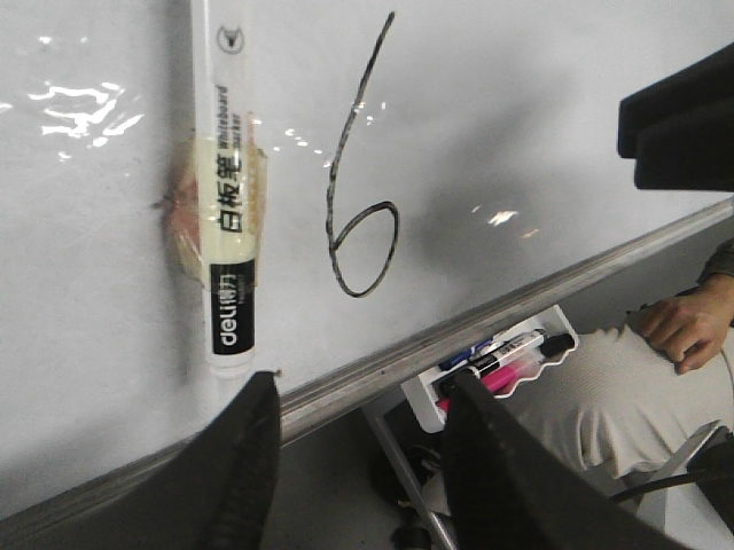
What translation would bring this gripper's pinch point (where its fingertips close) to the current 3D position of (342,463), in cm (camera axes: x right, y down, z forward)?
(-5.1, 39.6, 103.8)

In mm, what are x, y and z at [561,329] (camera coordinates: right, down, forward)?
(192, 76, 563)

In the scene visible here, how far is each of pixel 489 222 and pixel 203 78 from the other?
0.566 ft

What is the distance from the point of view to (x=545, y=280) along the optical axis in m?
0.337

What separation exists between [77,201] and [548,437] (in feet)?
2.679

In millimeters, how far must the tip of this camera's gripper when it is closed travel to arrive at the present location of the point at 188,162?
84

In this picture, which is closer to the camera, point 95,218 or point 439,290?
point 95,218

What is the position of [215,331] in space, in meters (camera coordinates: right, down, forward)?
(-0.043, 0.022, 0.159)

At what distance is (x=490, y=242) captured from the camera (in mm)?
287

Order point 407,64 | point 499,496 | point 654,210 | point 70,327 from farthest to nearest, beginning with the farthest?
point 654,210
point 407,64
point 70,327
point 499,496

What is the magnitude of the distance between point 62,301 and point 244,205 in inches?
2.08

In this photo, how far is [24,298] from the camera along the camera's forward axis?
0.464 ft

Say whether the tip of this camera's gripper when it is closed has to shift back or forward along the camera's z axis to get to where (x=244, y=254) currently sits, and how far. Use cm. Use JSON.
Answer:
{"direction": "forward", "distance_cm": 4.0}

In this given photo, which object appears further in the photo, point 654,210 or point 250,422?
point 654,210

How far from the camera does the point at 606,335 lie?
0.836m

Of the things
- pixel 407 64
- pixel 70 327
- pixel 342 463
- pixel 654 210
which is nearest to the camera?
pixel 70 327

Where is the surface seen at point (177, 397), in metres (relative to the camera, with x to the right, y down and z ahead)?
(-0.060, 0.045, 0.178)

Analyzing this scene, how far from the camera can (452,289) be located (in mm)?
276

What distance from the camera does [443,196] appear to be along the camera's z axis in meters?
0.246

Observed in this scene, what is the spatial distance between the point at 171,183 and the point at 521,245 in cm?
20.3

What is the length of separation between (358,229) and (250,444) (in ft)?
0.454

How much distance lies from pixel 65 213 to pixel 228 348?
0.182ft

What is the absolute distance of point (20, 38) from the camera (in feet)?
0.430

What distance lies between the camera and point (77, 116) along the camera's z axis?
0.470 ft

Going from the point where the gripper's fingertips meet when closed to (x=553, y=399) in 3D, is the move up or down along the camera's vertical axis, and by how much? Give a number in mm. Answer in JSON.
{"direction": "down", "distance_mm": 182}

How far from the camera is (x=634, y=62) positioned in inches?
12.31
